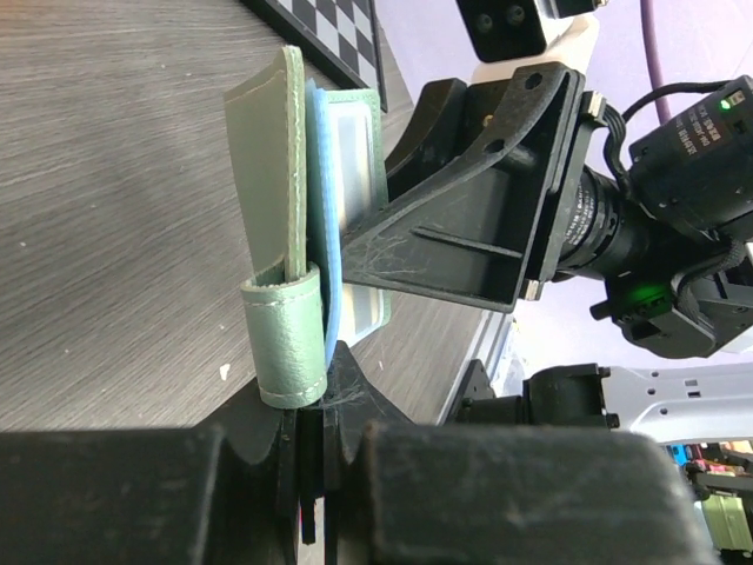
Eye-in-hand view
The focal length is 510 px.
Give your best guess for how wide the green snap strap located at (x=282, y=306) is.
1.3 cm
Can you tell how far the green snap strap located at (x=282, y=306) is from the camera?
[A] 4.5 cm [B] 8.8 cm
B
